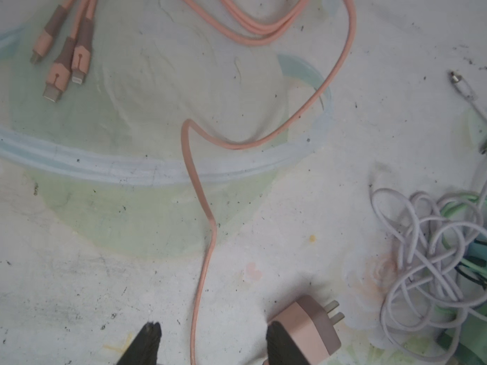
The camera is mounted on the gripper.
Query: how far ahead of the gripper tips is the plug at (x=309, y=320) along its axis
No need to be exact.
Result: 0.07 meters
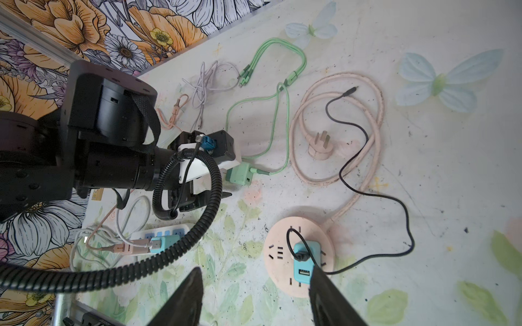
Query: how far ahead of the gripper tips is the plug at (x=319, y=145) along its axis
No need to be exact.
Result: 0.20 meters
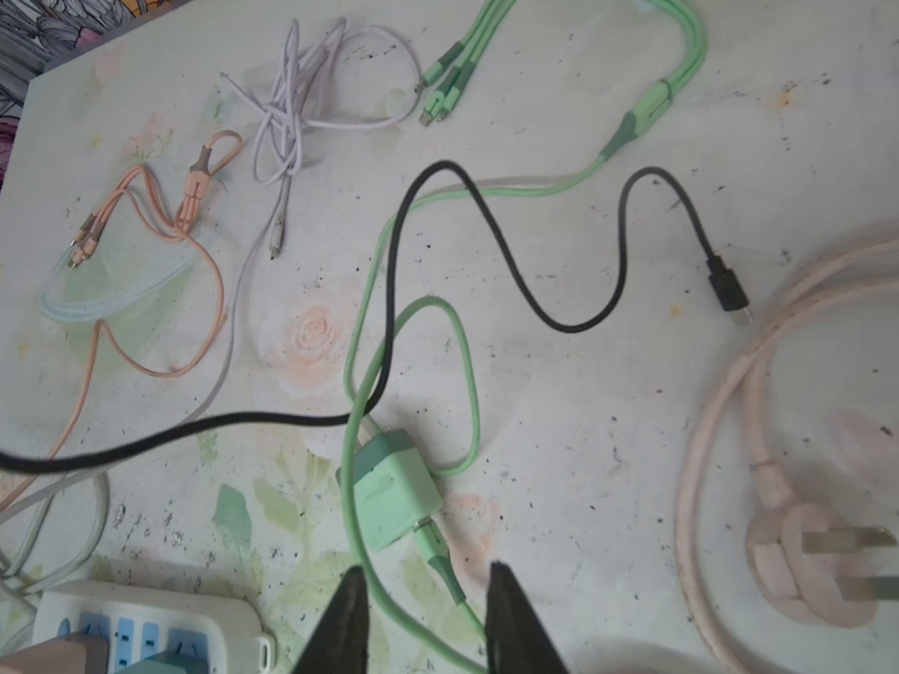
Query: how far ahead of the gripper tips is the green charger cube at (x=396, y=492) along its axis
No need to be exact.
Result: 0.10 meters
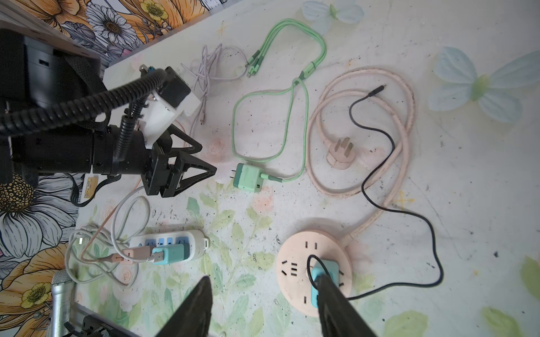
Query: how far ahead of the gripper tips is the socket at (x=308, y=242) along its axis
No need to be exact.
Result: 0.13 meters
